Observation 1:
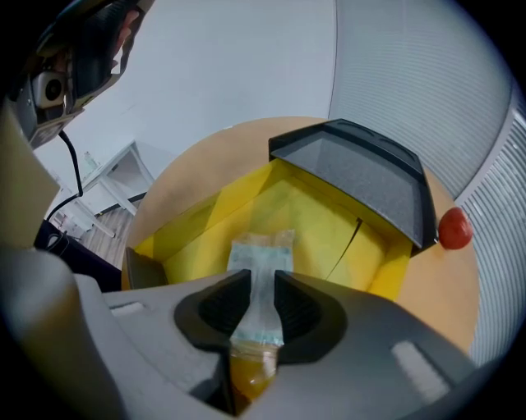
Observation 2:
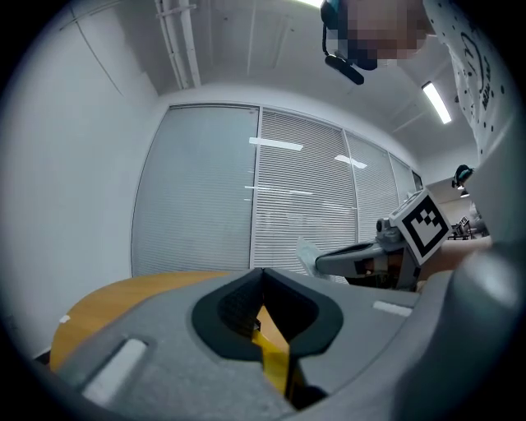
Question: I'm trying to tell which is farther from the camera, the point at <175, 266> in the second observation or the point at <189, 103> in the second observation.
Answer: The point at <189, 103> in the second observation.

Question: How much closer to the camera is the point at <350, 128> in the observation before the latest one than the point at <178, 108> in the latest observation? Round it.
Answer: 86 cm.

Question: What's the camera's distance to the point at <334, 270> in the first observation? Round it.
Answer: 12 cm.

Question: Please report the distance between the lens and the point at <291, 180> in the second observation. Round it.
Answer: 110 cm.

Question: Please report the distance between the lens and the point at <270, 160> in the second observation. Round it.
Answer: 110 cm.

